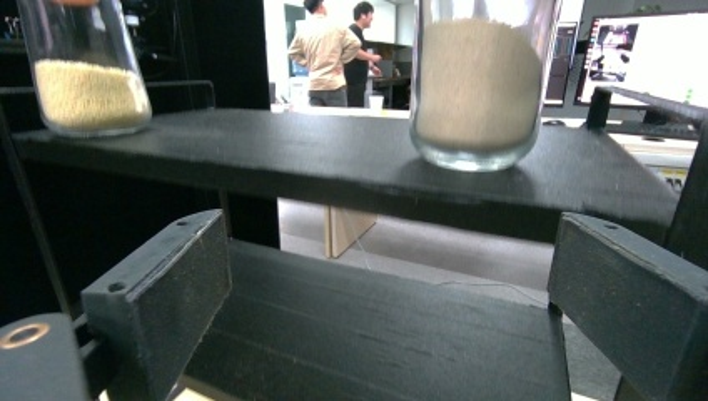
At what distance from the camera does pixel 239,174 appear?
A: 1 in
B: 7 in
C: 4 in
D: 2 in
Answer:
B
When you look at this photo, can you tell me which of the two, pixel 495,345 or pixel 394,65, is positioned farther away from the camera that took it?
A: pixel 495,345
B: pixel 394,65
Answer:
B
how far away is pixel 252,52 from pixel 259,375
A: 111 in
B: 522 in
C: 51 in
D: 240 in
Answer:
C
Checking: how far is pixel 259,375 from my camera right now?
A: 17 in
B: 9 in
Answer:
B
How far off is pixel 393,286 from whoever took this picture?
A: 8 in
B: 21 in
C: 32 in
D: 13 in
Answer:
D
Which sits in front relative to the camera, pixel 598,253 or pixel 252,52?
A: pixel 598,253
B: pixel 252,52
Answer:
A
